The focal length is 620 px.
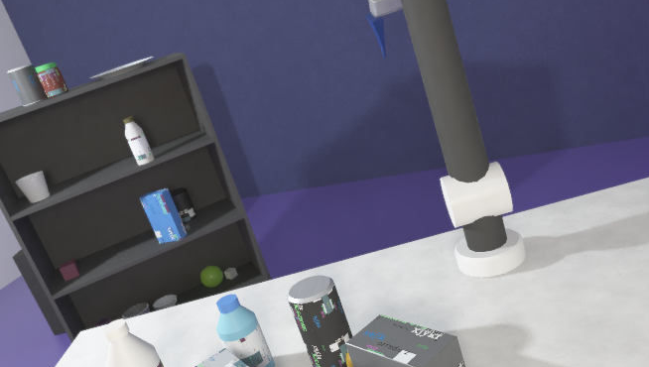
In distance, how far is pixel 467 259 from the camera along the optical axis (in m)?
0.948

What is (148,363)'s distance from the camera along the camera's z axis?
2.570 ft

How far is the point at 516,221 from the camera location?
42.79 inches

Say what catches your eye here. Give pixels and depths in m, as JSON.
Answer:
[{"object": "box", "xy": [413, 366], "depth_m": 0.671}]

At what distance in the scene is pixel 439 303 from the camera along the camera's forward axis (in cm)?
92.0

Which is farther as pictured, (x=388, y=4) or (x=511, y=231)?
(x=388, y=4)

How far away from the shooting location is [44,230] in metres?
2.116

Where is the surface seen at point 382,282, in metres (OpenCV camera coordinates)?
(0.097, 0.165, 1.033)

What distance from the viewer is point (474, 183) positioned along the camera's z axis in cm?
91.5

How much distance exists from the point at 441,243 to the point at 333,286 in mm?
342

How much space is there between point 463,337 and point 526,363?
4.04 inches

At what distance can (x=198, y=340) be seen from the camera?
1.042 meters

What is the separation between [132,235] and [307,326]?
1556 mm

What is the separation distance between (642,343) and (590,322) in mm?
72

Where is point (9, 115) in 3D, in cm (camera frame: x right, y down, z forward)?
(-88.7, -19.1, 177.5)

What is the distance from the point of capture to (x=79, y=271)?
6.717 ft
